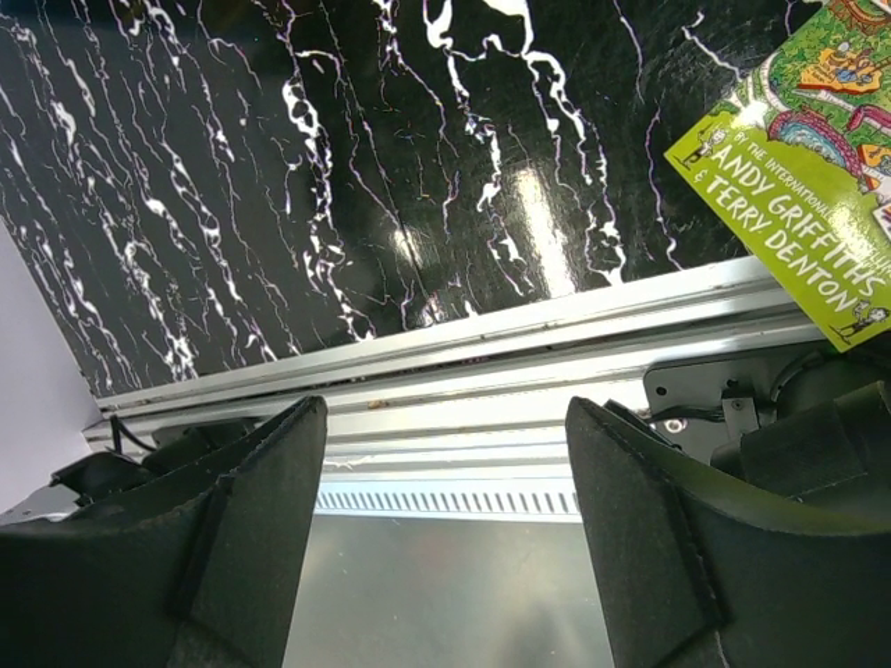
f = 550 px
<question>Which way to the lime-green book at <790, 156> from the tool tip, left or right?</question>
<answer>Right.</answer>
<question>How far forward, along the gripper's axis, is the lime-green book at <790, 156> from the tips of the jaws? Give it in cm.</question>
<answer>14.1 cm.</answer>
